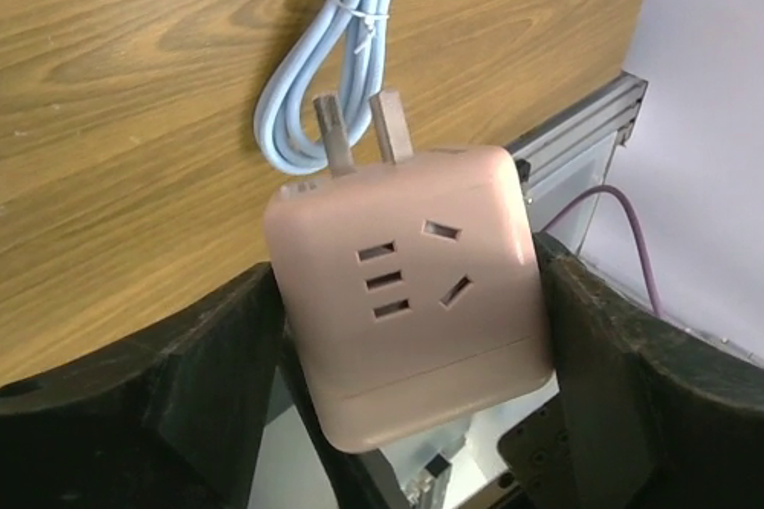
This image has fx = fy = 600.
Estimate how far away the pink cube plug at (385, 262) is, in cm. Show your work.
Physical span ≈ 5.5 cm
Edges: (281, 292), (527, 222)
Span in pixels = √((527 - 281)² + (292 - 222)²) = 256 px
Depth = focal length · physical span / span in pixels = 600 · 5.5 / 256 = 12.9 cm
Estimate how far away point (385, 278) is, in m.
0.126
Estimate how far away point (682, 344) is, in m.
0.088
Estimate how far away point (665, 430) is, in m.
0.069
